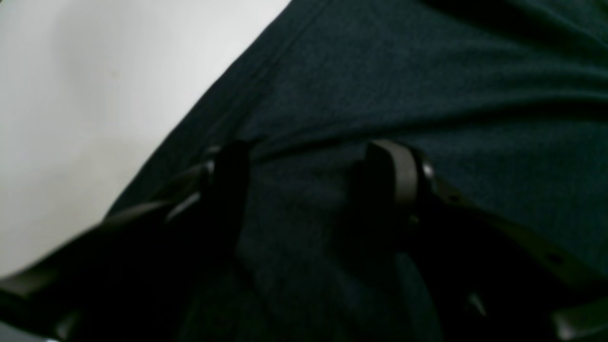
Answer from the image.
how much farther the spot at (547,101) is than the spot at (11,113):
2.2 cm
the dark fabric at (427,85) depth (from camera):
13.3 cm
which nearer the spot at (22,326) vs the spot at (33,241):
the spot at (22,326)
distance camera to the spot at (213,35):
12.8 cm
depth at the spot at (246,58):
12.6 cm
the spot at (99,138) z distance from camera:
11.0 cm
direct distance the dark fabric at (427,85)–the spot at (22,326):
15.8 cm
